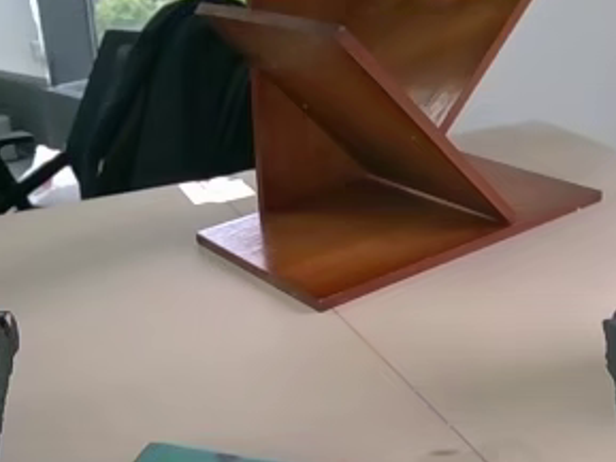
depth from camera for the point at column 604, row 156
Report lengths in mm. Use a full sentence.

Measured from the camera, the point at column 604, row 156 is 795 millimetres away.

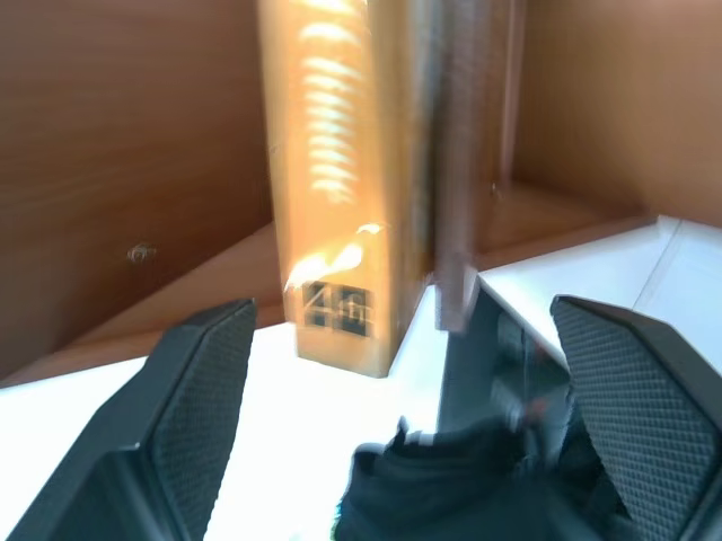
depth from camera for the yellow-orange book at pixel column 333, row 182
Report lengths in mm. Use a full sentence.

Measured from the camera, the yellow-orange book at pixel column 333, row 182 is 90 millimetres away.

